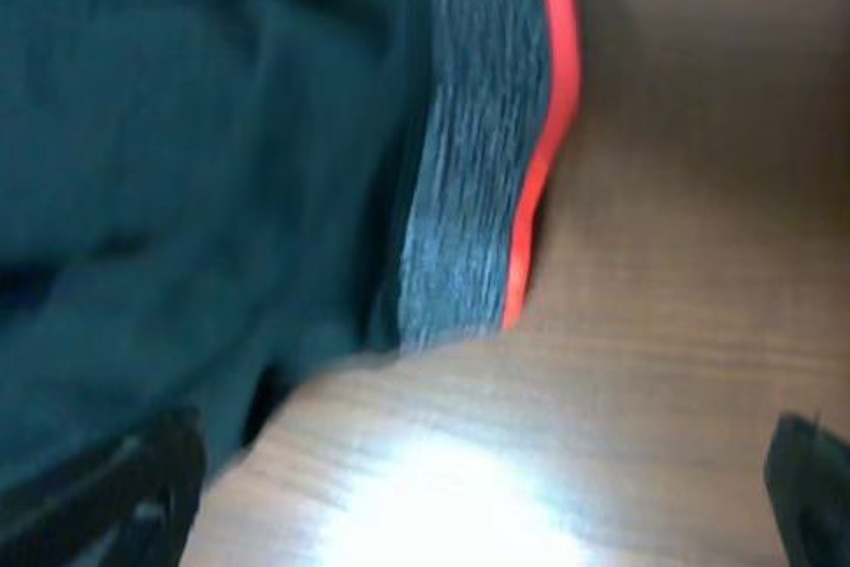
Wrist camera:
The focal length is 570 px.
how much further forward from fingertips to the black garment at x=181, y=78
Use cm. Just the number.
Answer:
18.5
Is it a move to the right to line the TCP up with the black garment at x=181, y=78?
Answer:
no
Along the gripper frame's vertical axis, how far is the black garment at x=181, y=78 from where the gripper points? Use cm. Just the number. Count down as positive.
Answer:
-3.6
